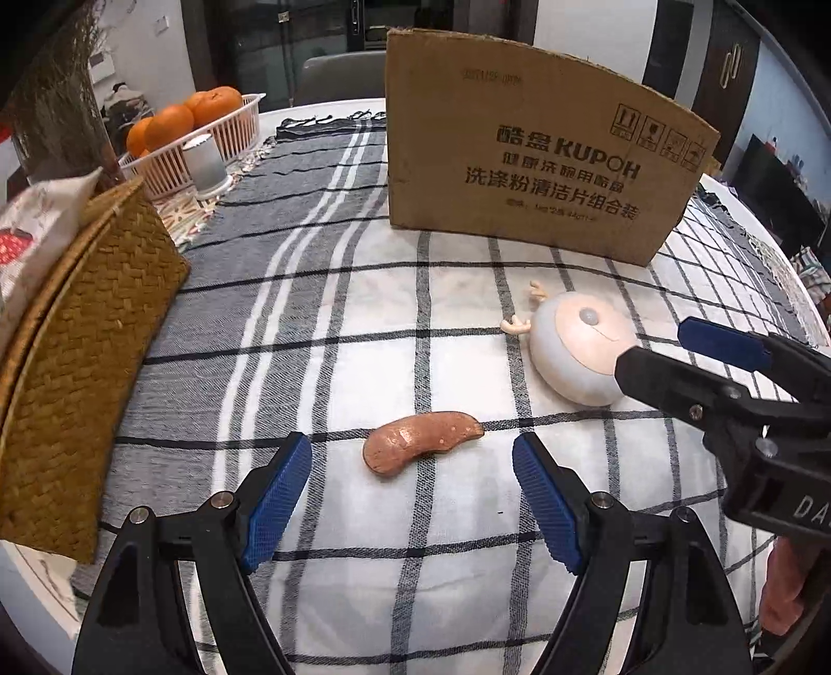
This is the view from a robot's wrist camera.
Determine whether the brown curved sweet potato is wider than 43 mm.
no
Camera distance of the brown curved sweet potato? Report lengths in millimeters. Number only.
138
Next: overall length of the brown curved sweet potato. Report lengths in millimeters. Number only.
52
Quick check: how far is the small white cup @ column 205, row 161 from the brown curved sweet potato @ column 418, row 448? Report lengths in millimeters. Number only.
358
